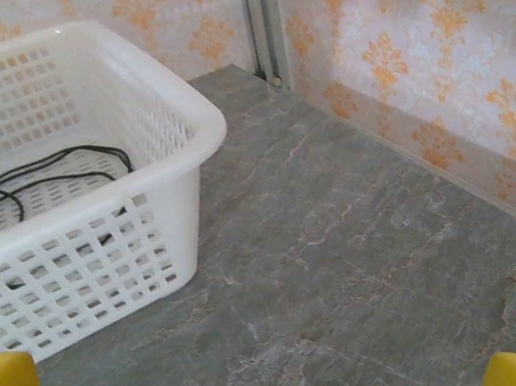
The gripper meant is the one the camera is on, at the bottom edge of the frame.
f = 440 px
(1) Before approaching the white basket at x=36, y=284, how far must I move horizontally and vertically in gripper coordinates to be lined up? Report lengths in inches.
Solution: It's 3.9 in to the left and 1.7 in down in the gripper's frame.
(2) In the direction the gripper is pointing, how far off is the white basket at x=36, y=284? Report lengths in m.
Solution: 0.090 m more.
